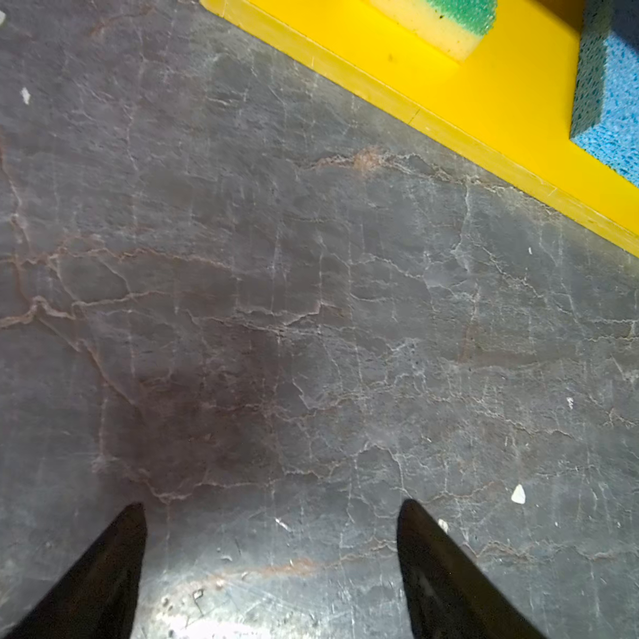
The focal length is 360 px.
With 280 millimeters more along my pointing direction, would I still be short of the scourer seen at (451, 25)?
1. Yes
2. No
2
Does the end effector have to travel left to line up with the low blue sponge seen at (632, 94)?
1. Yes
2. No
2
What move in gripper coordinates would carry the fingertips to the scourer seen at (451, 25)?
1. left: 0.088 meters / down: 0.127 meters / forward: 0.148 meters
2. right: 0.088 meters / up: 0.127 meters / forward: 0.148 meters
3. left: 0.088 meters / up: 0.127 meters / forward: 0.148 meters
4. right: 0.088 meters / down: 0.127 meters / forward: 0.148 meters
2
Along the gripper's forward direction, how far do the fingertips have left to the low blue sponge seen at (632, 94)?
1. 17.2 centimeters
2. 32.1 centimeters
1
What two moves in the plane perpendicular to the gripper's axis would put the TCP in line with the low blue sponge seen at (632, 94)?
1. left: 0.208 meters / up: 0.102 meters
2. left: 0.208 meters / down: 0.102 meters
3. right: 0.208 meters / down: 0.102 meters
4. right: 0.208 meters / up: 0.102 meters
4
